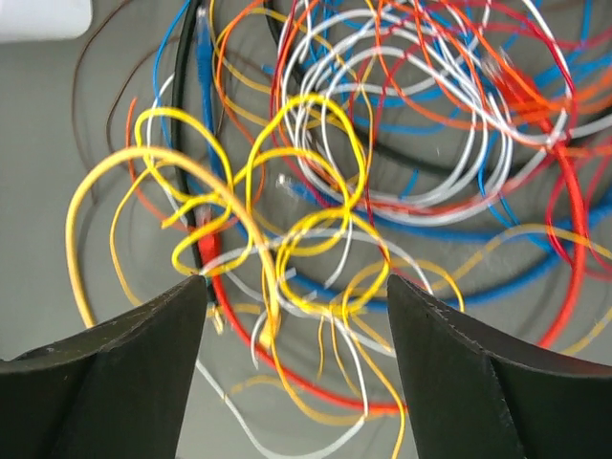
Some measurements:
Q: How far must the end effector move forward until its tips are level with the white perforated plastic basket at (x=26, y=19)?
A: 6.8 inches
B: 3.3 inches
A: A: 6.8 inches
Q: am i left of the white perforated plastic basket at (x=26, y=19)
A: No
B: Yes
A: A: No
